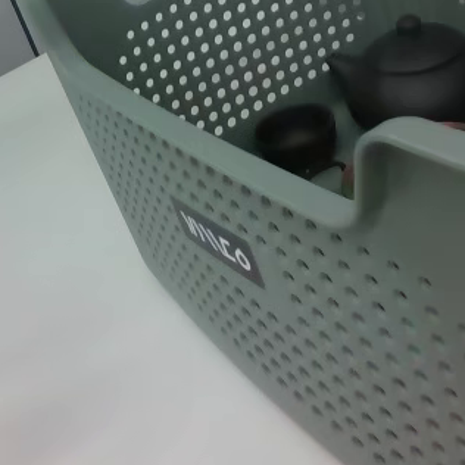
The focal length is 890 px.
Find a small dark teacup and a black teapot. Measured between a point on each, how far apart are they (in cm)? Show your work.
Small dark teacup: at (295, 131), depth ≈ 51.9 cm
Black teapot: at (417, 74), depth ≈ 48.0 cm
Gap across the image ≈ 6.5 cm
Depth gap = 51.9 - 48.0 = 3.9 cm
Distance = √(gap across the image² + depth gap²) = √(6.5² + 3.9²) = 7.6 cm
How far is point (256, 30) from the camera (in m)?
0.52
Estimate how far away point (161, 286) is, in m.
0.47
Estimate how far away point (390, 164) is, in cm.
19.9
